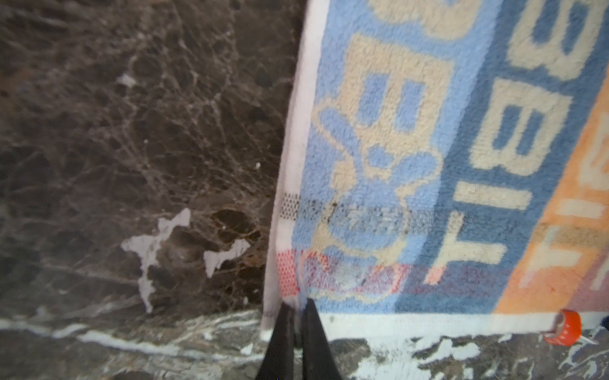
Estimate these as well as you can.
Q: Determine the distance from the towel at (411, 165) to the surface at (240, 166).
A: As the crow flies, the towel at (411, 165) to the surface at (240, 166) is 0.067 meters.
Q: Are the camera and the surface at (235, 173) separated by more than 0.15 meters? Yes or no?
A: No.
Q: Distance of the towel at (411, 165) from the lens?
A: Relative to the camera, the towel at (411, 165) sits at a depth of 0.085 meters.
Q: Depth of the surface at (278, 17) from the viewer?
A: Relative to the camera, the surface at (278, 17) sits at a depth of 0.070 meters.
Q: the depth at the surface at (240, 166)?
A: In this image, the depth of the surface at (240, 166) is roughly 0.080 meters.
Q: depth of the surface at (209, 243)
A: Along the camera's viewing axis, the surface at (209, 243) is 0.086 meters out.
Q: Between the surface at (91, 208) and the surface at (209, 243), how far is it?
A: Measured point to point, the surface at (209, 243) and the surface at (91, 208) are 0.041 meters apart.
